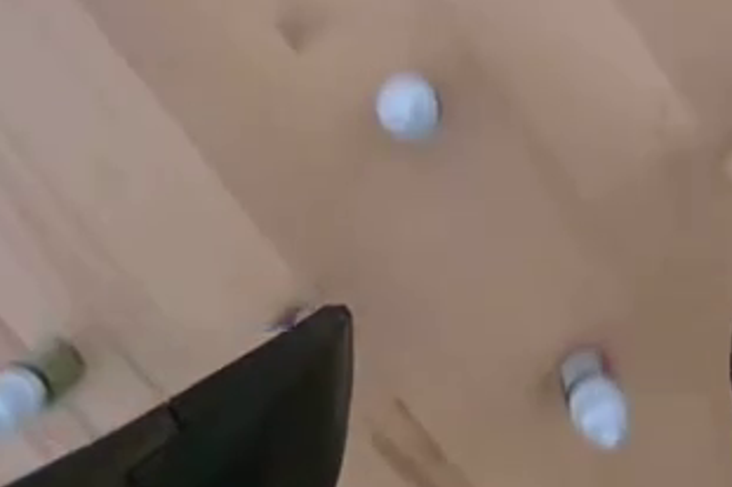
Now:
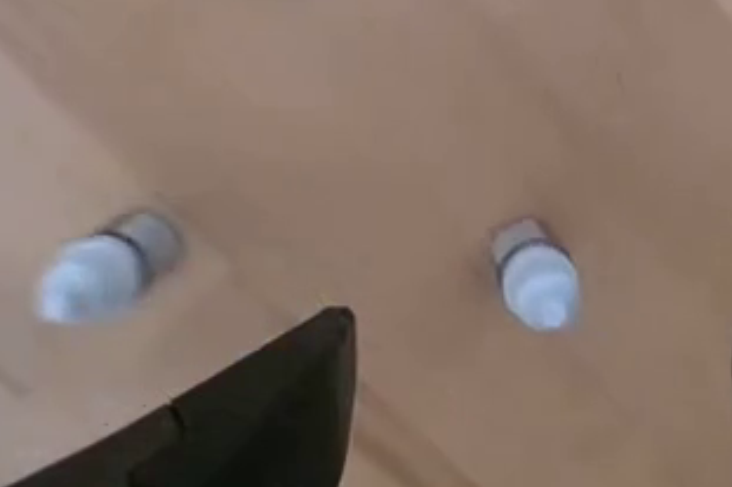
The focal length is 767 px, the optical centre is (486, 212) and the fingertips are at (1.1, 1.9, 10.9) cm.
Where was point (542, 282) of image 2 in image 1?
[602, 409]
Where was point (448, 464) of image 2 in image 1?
out of view
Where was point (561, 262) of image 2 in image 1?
[616, 393]
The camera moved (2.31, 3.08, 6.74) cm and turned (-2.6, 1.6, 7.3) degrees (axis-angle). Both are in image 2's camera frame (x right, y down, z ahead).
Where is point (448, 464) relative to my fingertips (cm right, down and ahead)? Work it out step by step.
Same point in image 1: out of view, so can't triangulate
Depth by eye ≈ 22.2 cm
Right of the camera = (x − centre x) × depth ÷ focal length = (448 − 486) × 22.2 ÷ 767 = -1.1 cm
Down from the camera = (y − centre y) × depth ÷ focal length = (464 − 212) × 22.2 ÷ 767 = 7.3 cm
Offset = (right, down, depth) − fingertips = (-1.1, 7.3, 22.2) − (1.1, 1.9, 10.9) = (-2.2, 5.4, 11.3) cm
Between the fingers? no
